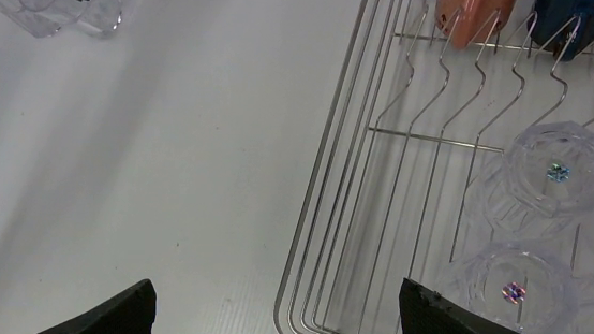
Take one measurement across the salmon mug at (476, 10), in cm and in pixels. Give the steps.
True span ≈ 6.5 cm
Opposite edges: (435, 10), (511, 10)
Apparent span = 511 - 435 = 76 px
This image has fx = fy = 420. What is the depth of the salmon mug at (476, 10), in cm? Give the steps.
Depth = focal length · true span / apparent span = 420 · 6.5 / 76 = 35.9 cm
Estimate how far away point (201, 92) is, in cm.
48.6
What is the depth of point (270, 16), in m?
0.49
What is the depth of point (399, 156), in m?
0.41
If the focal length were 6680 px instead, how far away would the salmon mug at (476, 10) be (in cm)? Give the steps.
Depth = focal length · true span / apparent span = 6680 · 6.5 / 76 = 571.3 cm
